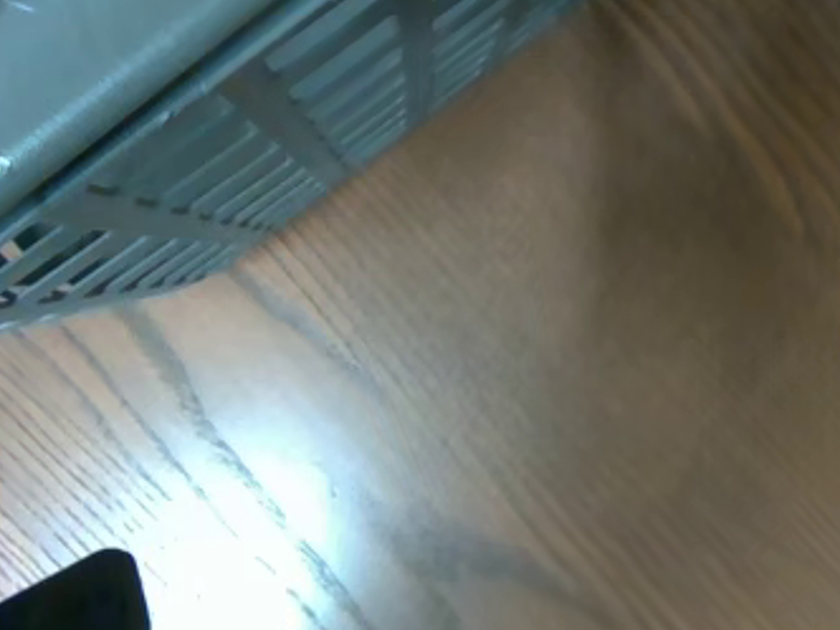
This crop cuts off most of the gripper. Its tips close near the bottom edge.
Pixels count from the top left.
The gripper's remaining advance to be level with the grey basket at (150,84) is 4.2cm.
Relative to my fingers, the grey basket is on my left.
